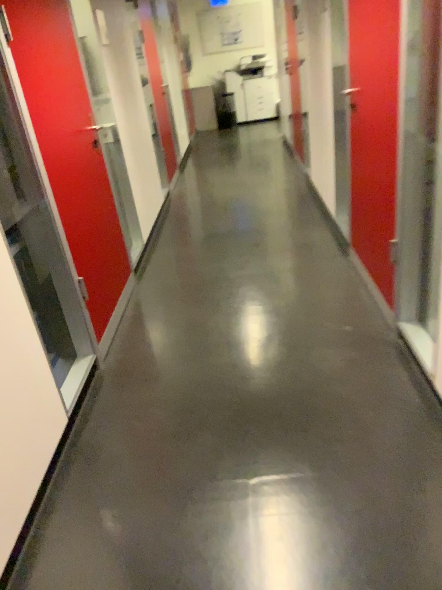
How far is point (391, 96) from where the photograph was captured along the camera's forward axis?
2.11 metres

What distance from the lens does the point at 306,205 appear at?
440 cm

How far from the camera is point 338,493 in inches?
63.7

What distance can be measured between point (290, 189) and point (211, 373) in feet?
10.0

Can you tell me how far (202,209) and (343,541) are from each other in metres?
3.58

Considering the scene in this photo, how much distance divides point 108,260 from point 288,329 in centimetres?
106

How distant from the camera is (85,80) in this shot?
8.77 ft

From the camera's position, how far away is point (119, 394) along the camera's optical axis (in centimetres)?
229

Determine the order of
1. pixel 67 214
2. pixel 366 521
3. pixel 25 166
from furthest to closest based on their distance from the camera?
pixel 67 214 > pixel 25 166 > pixel 366 521

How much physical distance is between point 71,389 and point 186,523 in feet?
2.64

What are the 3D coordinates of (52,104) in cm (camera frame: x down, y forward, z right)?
(-82, 217, -75)

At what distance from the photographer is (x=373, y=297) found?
2.75 m

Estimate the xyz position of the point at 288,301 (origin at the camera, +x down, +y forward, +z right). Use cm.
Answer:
(8, 284, 40)

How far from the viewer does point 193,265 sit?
3523 mm

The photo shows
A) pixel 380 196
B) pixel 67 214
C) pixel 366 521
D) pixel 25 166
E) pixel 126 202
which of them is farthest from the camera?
pixel 126 202

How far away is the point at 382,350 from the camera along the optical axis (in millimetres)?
2301

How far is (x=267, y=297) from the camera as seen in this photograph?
293 cm

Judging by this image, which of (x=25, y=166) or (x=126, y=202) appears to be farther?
(x=126, y=202)

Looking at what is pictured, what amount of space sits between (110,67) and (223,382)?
224cm

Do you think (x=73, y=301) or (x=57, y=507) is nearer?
(x=57, y=507)

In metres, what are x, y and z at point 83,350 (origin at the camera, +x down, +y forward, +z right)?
(0.30, 2.38, -0.67)

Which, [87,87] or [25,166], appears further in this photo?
[87,87]

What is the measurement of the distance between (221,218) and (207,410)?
2.53 metres
